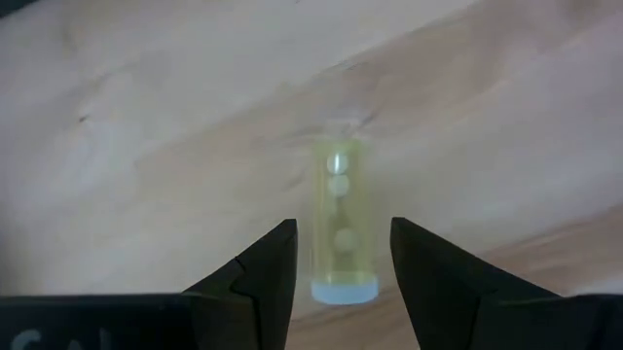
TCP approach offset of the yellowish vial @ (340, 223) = 2.7 centimetres
